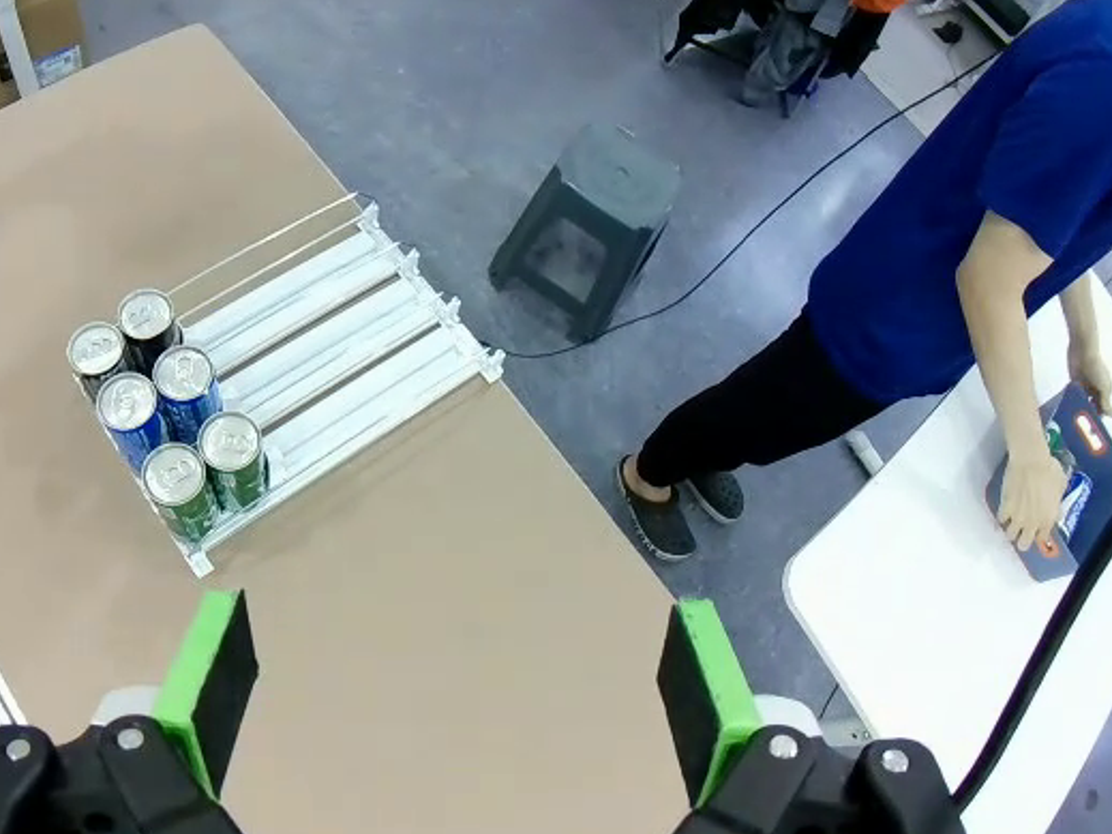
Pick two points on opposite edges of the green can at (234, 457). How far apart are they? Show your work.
Actual size ≈ 4.9 cm
Edge pixels: (207, 470), (262, 446)
Apparent size = √((262 − 207)² + (470 − 446)²) = 60 px
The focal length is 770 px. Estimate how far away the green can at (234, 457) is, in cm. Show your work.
Depth = focal length × actual size ÷ apparent size = 770 × 4.9 ÷ 60 = 62.9 cm
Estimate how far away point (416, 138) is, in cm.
208.3
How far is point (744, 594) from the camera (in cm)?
173.4
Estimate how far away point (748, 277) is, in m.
2.119
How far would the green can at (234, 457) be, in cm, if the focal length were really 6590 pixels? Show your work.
Depth = focal length × actual size ÷ apparent size = 6590 × 4.9 ÷ 60 = 538.2 cm
